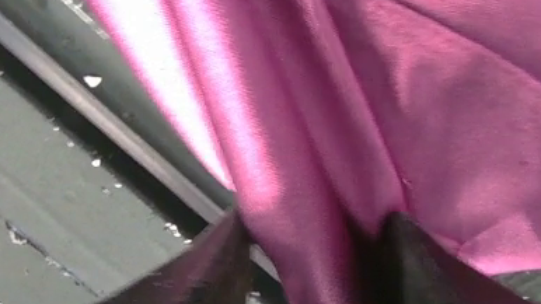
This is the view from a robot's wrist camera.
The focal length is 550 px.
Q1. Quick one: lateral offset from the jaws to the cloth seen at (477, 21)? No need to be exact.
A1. Looks like 4 cm right.

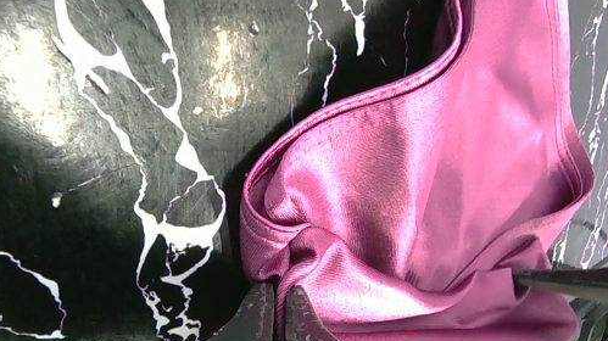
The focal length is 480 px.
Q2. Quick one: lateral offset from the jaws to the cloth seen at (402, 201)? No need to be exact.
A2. Looks like 4 cm right.

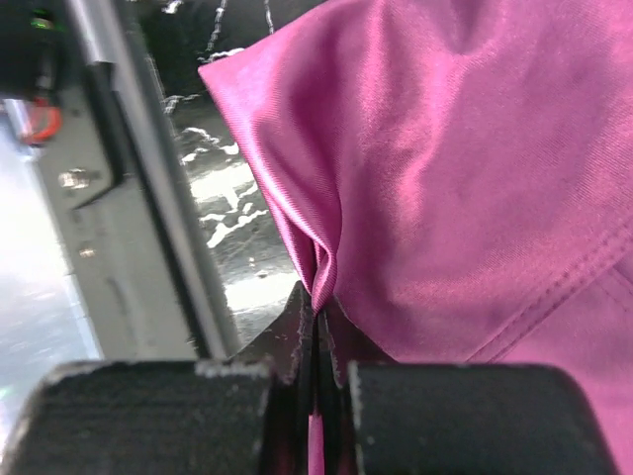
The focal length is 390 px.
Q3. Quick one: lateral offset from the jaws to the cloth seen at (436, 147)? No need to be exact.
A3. Looks like 4 cm right.

